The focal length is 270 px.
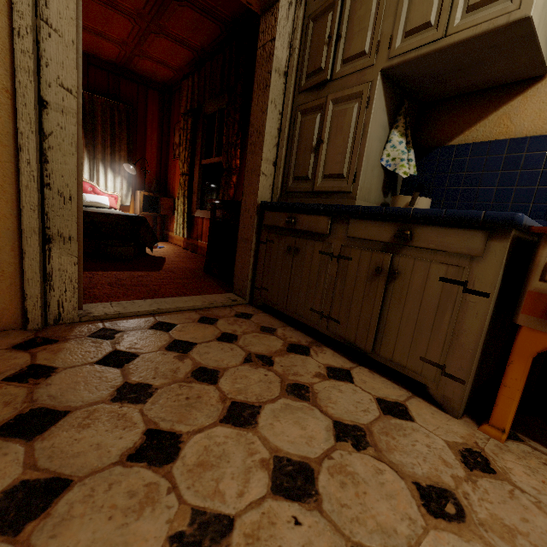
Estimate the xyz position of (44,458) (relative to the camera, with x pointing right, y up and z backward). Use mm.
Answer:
(-598, -482, -713)

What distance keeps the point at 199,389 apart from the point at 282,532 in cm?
57

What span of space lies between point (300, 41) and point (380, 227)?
1.58m

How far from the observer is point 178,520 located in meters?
0.61

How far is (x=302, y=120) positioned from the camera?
1912 mm

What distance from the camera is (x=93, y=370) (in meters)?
1.10

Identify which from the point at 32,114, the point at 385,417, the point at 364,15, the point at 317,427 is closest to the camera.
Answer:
the point at 317,427

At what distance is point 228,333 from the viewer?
1610mm

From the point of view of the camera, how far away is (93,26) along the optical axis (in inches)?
145

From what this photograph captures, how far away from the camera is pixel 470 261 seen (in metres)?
1.05

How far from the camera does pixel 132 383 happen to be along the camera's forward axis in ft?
3.46

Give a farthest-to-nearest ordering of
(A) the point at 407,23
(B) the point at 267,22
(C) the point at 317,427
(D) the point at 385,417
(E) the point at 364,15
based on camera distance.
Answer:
1. (B) the point at 267,22
2. (E) the point at 364,15
3. (A) the point at 407,23
4. (D) the point at 385,417
5. (C) the point at 317,427

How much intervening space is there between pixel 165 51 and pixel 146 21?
2.03 feet

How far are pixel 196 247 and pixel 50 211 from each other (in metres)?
3.20

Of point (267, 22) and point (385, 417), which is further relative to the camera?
point (267, 22)

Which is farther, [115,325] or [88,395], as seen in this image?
[115,325]

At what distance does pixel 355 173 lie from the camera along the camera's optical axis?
1.60 m

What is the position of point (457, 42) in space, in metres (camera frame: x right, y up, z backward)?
(0.81, 1.01, -1.20)

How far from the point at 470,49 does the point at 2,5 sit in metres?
1.97

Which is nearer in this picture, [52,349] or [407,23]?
[52,349]

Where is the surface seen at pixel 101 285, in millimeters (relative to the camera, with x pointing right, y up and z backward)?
(-1376, -99, -2186)

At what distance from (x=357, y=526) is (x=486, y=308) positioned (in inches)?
33.1

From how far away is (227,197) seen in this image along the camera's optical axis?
337cm
